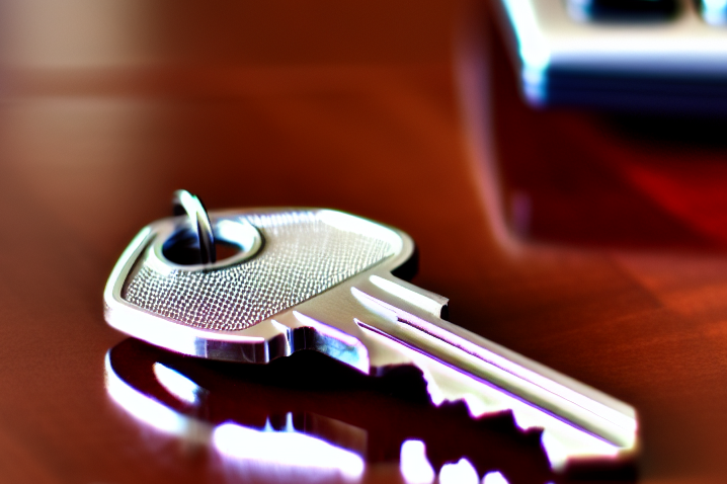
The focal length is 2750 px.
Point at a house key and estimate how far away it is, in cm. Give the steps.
Pixel: (339, 317)
Endpoints: (129, 244), (637, 422)
Size in the image = sqrt((637 - 129)^2 + (422 - 244)^2) = 538 px
Real size: about 5.3 cm
Distance = focal length * real size / size in the image = 2750 * 5.3 / 538 = 27.1 cm
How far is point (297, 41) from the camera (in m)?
0.355
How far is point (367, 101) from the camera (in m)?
0.337
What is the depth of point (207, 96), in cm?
33.5
